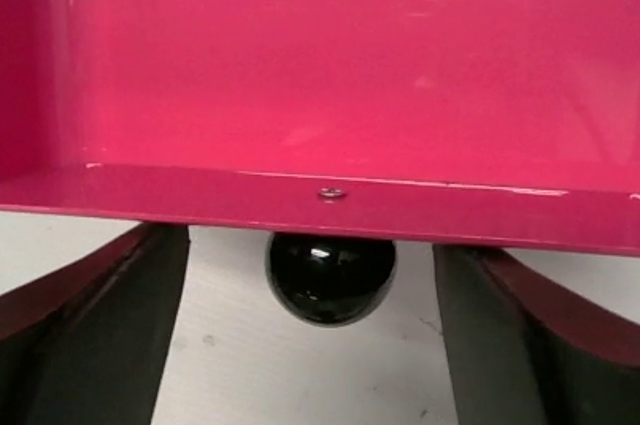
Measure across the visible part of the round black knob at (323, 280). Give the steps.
Real size ≈ 3.0 cm
Endpoints: (268, 276), (389, 285)
Apparent size = √((389 - 268)² + (285 - 276)²) = 121 px
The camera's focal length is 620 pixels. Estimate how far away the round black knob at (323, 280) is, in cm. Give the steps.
Depth = focal length · real size / apparent size = 620 · 3.0 / 121 = 15.4 cm
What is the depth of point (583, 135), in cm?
15.4
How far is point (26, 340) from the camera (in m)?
0.07
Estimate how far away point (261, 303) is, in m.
0.28
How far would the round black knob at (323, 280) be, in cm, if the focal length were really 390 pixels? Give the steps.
Depth = focal length · real size / apparent size = 390 · 3.0 / 121 = 9.7 cm
